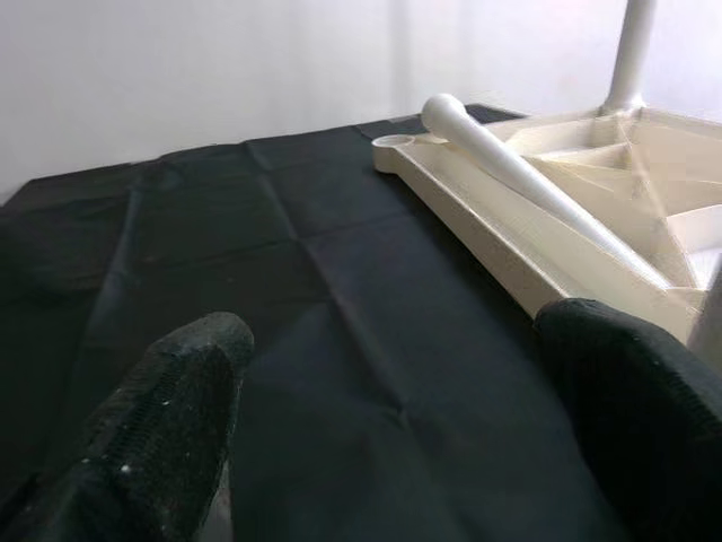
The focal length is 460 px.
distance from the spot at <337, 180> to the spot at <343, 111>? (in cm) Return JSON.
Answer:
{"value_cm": 27.5}
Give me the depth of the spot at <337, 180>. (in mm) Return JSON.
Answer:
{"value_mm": 532}
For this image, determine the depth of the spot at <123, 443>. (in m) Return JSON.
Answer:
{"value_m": 0.058}
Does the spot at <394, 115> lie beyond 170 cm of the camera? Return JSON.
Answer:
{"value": false}
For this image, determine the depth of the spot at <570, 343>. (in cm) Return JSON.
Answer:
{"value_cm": 8.5}
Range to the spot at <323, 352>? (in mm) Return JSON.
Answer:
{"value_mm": 276}
